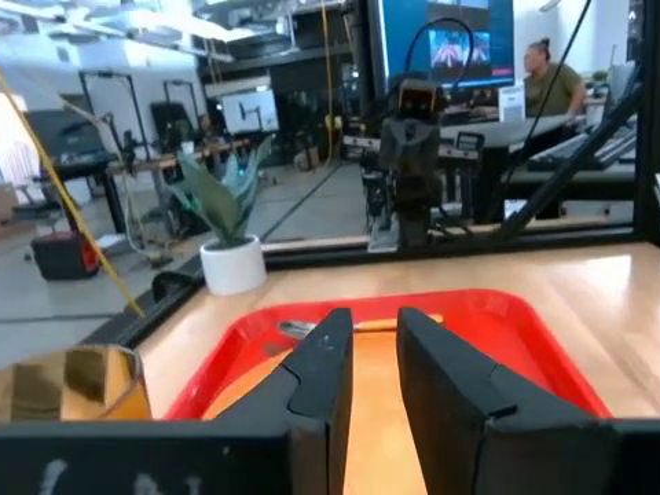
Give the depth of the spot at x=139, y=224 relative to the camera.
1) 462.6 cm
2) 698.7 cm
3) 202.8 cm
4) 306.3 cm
1)
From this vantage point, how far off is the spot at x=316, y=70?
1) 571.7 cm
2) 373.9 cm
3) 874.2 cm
1)
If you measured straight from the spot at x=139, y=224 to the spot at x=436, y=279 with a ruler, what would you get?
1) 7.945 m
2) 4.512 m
2)
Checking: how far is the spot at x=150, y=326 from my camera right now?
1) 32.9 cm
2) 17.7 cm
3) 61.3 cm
3)
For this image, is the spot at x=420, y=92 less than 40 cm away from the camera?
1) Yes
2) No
2)
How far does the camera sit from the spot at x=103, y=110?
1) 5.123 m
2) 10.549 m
1)
